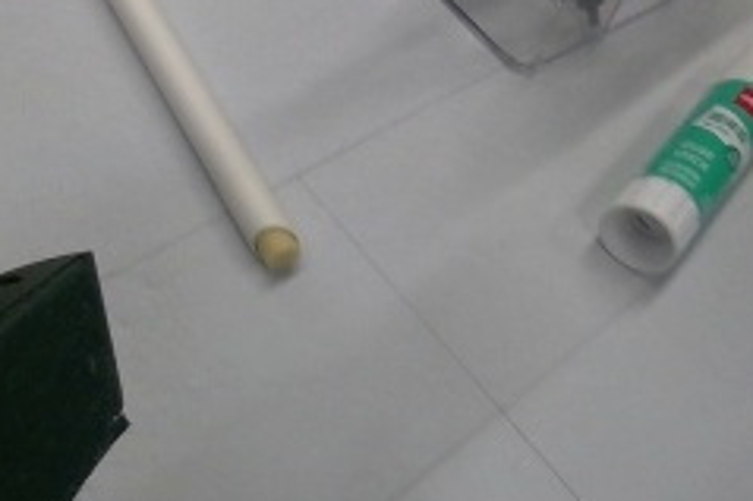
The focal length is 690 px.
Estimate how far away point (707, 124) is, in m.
0.21
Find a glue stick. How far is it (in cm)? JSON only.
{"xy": [660, 212], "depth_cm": 19.0}
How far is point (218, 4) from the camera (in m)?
0.23
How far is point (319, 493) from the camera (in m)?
0.17
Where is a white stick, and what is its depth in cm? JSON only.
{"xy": [241, 187], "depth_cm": 18.7}
